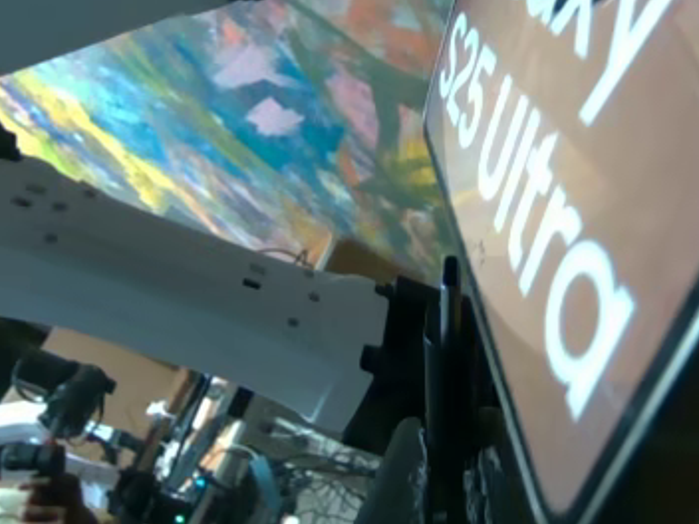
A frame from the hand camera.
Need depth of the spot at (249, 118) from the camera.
Roughly 131.7 cm from the viewpoint.
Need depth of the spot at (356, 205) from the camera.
Roughly 144.8 cm from the viewpoint.
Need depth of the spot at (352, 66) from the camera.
Roughly 104.4 cm from the viewpoint.
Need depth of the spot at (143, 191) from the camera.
Roughly 187.6 cm from the viewpoint.
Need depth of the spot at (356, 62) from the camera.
Roughly 103.1 cm from the viewpoint.
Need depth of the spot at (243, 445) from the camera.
Roughly 139.1 cm from the viewpoint.
